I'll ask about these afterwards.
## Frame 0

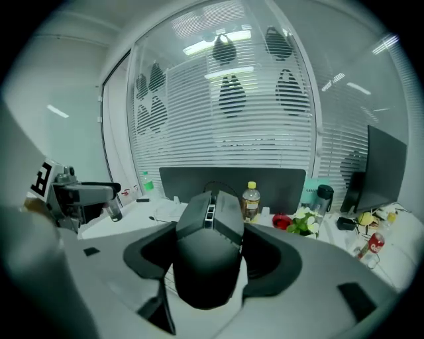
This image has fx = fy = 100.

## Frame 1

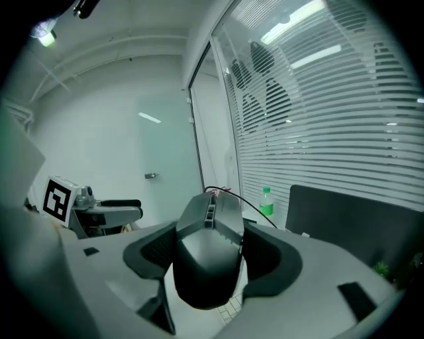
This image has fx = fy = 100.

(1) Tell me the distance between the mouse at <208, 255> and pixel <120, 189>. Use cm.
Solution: 166.0 cm
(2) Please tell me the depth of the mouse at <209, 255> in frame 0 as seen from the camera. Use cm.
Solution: 7.4 cm
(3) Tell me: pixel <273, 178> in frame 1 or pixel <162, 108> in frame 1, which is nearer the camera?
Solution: pixel <273, 178> in frame 1
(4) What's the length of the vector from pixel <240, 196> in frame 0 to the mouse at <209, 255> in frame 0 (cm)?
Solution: 41.5 cm
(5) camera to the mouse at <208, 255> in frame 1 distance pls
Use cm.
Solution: 7.4 cm
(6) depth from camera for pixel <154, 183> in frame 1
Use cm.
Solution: 128.6 cm
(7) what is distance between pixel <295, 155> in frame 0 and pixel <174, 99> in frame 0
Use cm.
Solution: 74.7 cm
